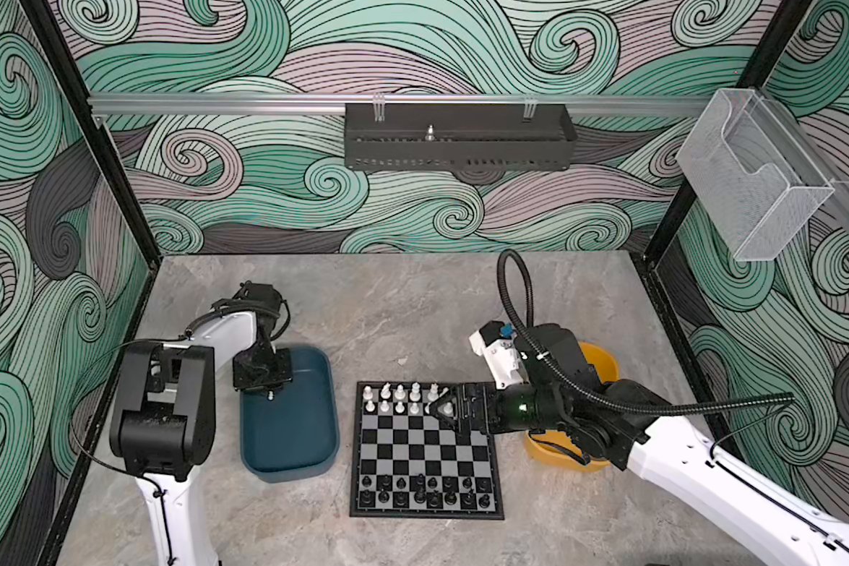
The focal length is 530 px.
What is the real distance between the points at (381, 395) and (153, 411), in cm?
49.1
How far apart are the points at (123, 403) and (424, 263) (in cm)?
81.0
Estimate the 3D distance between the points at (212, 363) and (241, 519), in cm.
40.4
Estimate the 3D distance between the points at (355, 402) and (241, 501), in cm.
25.5
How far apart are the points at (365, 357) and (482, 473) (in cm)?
32.5
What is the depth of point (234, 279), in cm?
121.3
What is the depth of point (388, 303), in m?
1.164
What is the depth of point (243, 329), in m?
0.724
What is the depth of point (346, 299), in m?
1.180
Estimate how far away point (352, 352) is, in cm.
107.6
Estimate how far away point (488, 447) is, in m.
0.915
